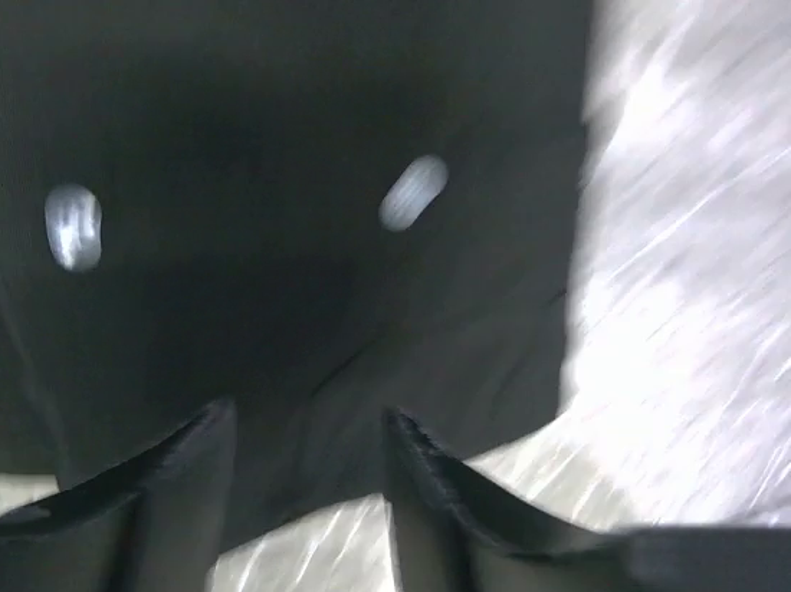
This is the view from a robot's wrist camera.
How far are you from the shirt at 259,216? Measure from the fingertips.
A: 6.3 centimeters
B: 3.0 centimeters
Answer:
A
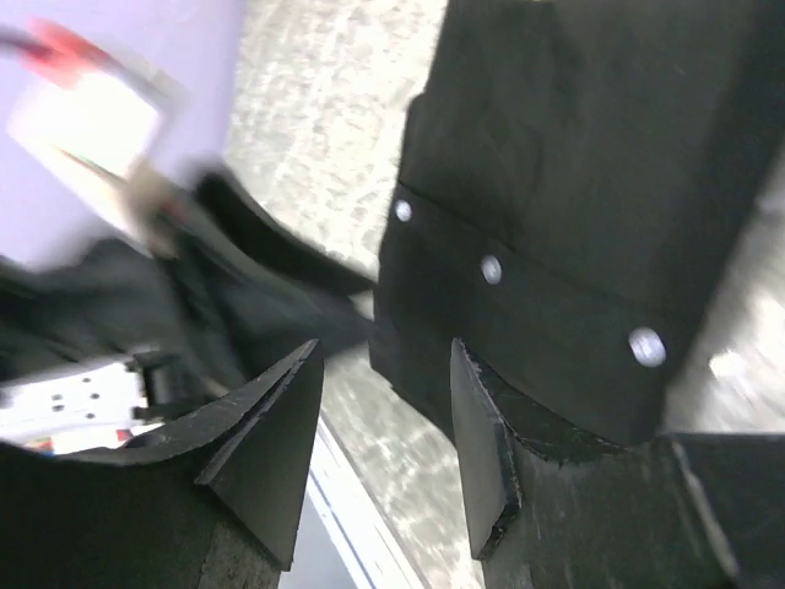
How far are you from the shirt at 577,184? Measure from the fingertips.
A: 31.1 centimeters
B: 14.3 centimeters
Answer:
B
